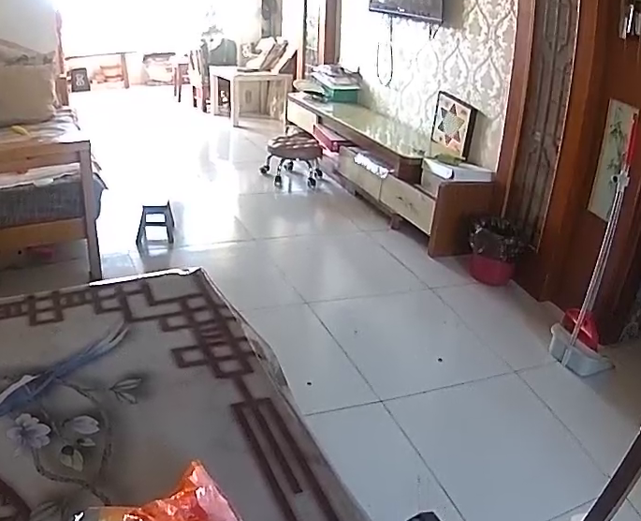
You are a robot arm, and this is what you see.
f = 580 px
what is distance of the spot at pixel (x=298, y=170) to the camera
About 3.55 meters
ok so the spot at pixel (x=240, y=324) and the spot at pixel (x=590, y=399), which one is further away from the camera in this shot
The spot at pixel (x=590, y=399)
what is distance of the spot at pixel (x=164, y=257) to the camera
About 2.43 meters
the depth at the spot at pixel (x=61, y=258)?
About 2.29 meters
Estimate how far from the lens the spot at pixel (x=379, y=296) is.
About 2.34 meters
